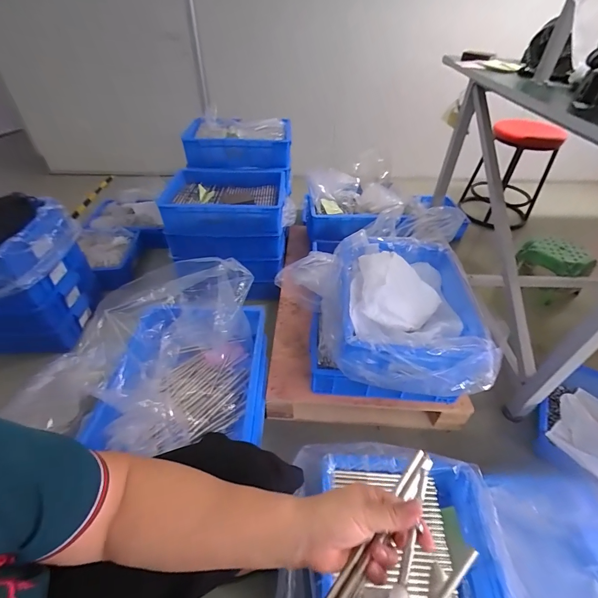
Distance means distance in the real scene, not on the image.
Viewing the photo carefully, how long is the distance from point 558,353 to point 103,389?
1.01 m

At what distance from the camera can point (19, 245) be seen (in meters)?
0.91

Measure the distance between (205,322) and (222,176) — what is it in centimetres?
72.5

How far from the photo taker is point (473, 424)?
974 mm

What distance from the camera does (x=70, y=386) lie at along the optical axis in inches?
34.28

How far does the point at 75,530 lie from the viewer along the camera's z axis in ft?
0.92

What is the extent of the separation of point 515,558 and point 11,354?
1.52 meters

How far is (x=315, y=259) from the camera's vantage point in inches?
40.56

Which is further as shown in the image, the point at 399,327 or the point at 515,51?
the point at 515,51

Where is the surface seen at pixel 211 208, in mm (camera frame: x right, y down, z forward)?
(-283, -293, 1037)

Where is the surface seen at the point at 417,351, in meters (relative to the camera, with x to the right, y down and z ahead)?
(0.243, 0.108, 0.659)

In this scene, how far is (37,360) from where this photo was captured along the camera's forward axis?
3.677 feet

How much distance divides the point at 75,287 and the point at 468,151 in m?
1.90

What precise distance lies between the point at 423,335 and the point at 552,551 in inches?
19.28

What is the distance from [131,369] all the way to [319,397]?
1.554 ft

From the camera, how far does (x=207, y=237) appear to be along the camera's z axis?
1.11m

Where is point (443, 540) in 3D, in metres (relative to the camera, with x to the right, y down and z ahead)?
(0.284, 0.474, 0.633)

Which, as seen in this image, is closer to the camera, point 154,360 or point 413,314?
point 154,360

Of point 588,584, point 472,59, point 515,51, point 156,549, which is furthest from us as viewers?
point 515,51

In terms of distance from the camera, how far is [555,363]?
0.78 m

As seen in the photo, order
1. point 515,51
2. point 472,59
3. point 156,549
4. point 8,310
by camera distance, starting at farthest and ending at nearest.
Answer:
1. point 515,51
2. point 472,59
3. point 8,310
4. point 156,549

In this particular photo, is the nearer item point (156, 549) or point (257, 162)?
point (156, 549)

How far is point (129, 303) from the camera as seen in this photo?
67.5cm
